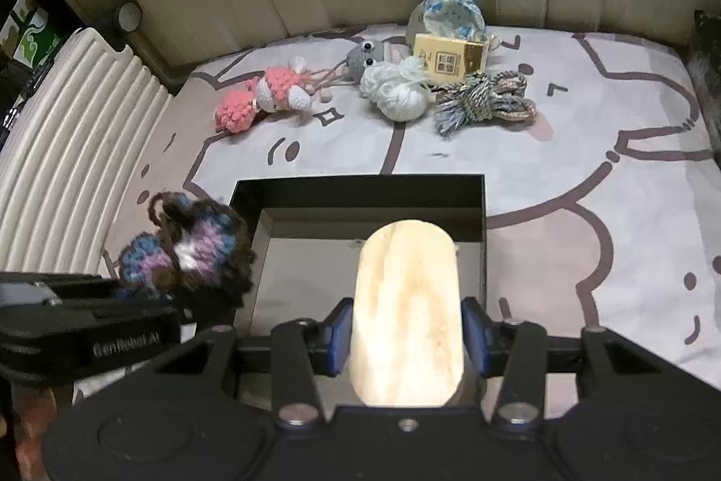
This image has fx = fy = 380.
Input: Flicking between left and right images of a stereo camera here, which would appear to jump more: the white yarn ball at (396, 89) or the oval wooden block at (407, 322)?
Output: the oval wooden block
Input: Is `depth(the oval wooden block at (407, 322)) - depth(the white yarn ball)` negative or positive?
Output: negative
